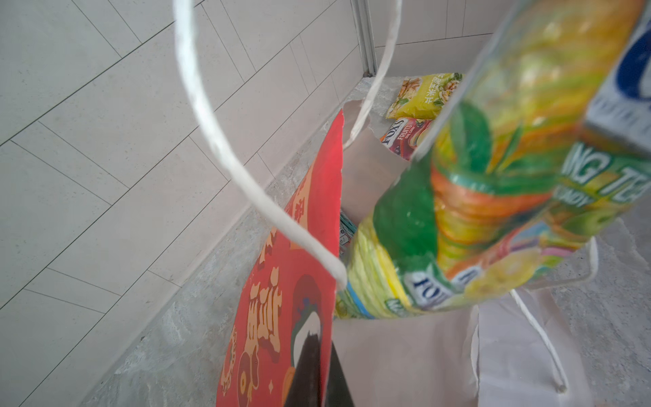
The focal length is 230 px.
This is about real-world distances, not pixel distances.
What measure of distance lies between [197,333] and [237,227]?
0.21 m

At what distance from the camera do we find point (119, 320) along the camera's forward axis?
1.591 feet

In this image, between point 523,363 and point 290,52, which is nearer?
point 523,363

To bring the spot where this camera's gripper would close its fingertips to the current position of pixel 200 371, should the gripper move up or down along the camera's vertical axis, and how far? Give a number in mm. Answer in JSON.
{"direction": "down", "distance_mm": 186}

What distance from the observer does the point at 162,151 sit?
432 mm

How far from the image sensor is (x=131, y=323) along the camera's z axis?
1.604ft

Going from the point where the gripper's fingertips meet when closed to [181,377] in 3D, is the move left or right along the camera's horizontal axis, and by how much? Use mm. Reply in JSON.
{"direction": "left", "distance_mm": 220}

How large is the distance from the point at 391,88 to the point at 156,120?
0.56 meters

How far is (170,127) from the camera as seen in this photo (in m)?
0.43

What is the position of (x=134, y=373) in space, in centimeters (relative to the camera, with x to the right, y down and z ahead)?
(-33.1, 27.0, 41.3)

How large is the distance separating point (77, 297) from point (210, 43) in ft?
1.66

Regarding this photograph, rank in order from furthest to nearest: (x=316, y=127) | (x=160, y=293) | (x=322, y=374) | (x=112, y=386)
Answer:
1. (x=316, y=127)
2. (x=160, y=293)
3. (x=112, y=386)
4. (x=322, y=374)

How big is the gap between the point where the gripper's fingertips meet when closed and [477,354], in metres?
0.26

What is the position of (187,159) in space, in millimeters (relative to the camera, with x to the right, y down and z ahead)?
(-263, -107, 465)

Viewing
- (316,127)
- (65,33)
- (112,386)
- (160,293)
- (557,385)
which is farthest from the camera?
(316,127)

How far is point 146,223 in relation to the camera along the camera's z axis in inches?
17.95

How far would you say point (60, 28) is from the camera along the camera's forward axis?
306 mm

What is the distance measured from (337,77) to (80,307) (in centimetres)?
76.9

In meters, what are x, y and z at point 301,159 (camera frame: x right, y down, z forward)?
(-0.036, -0.135, 0.592)

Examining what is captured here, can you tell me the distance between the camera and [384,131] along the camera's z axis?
0.53m

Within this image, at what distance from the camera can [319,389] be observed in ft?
0.21

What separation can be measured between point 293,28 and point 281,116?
6.96 inches

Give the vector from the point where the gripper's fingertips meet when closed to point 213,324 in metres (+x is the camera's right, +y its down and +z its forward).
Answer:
(-0.182, 0.133, 0.314)

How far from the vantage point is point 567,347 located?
23.5cm

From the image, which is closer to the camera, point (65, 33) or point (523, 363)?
point (523, 363)

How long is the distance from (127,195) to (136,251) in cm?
11.2

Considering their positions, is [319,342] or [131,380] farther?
[131,380]
